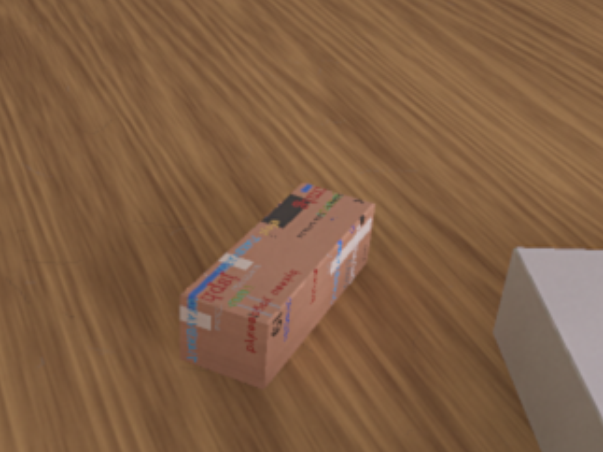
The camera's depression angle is 30 degrees.
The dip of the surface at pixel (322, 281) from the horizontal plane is 89 degrees.
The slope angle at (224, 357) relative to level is 90 degrees.
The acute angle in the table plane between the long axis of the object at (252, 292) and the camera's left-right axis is 65 degrees.
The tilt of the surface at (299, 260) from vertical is 90 degrees.
